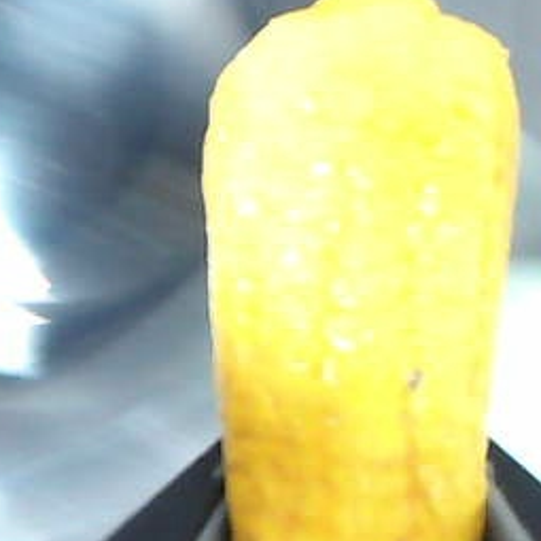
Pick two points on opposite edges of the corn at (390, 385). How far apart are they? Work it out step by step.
Real span ≈ 3.1 cm
Edges: (219, 385), (491, 385)
Span in pixels = 491 − 219 = 272 px
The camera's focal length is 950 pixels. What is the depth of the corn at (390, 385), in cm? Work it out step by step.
Depth = focal length × real span ÷ span in pixels = 950 × 3.1 ÷ 272 = 10.8 cm
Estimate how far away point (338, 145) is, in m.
0.101
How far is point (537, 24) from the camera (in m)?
0.348
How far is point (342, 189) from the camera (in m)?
0.101
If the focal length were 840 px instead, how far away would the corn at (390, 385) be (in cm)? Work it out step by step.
Depth = focal length × real span ÷ span in pixels = 840 × 3.1 ÷ 272 = 9.6 cm
